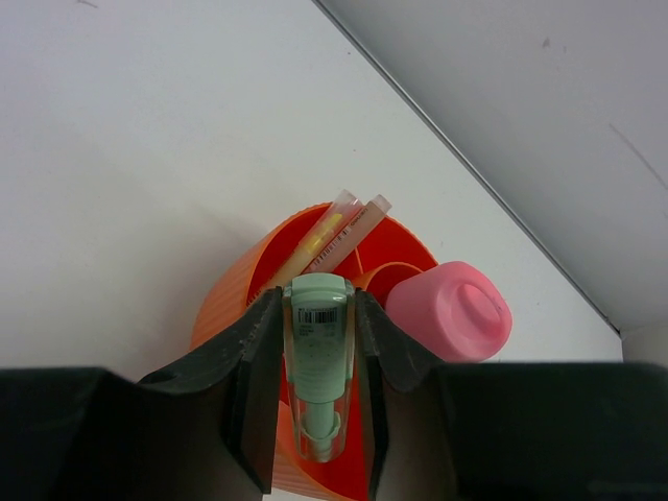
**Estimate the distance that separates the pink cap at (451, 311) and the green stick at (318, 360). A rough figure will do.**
The Euclidean distance from the pink cap at (451, 311) to the green stick at (318, 360) measures 5 centimetres.

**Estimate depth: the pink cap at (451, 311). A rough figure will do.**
Along the camera's viewing axis, the pink cap at (451, 311) is 16 centimetres out.

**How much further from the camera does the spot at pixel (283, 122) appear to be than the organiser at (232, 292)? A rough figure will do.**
How much farther the spot at pixel (283, 122) is than the organiser at (232, 292) from the camera: 17 centimetres.

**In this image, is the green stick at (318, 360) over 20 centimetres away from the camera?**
No

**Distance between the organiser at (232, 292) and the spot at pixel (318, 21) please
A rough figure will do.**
Measured in 3D, the distance from the organiser at (232, 292) to the spot at pixel (318, 21) is 38 centimetres.

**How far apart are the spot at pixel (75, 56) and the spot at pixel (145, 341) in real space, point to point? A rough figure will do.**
The real-world distance between the spot at pixel (75, 56) and the spot at pixel (145, 341) is approximately 19 centimetres.

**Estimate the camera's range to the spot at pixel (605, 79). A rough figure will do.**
Measured from the camera, the spot at pixel (605, 79) is 46 centimetres away.

